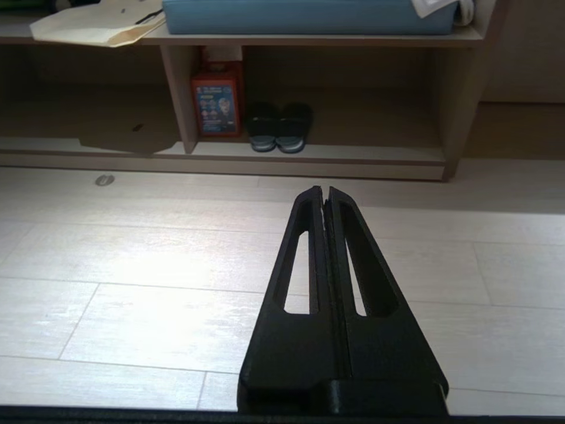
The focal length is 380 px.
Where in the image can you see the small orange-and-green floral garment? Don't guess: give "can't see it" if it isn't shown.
can't see it
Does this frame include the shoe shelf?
Yes
